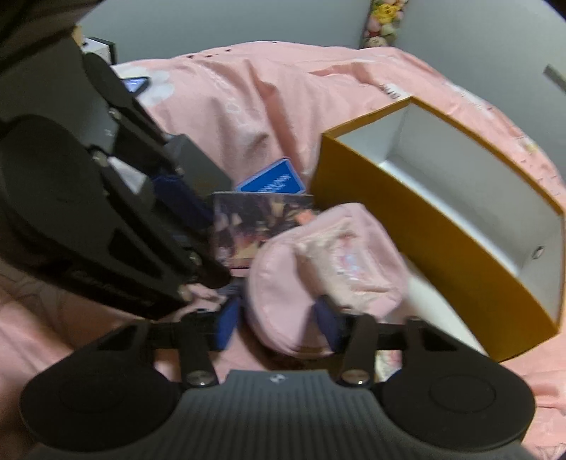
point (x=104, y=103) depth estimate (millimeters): 93
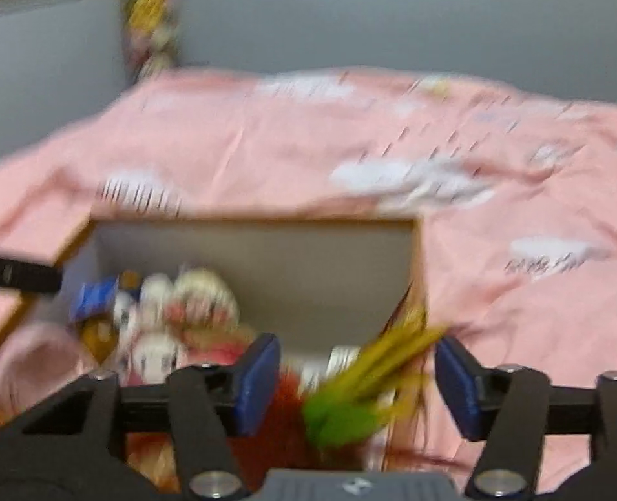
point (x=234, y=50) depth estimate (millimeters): 1952
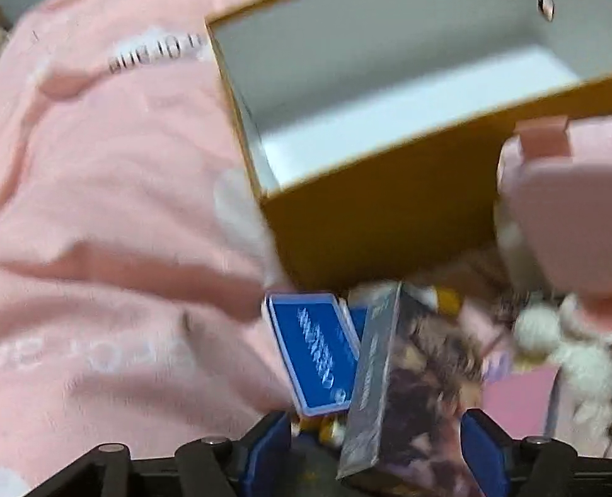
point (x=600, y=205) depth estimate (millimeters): 159
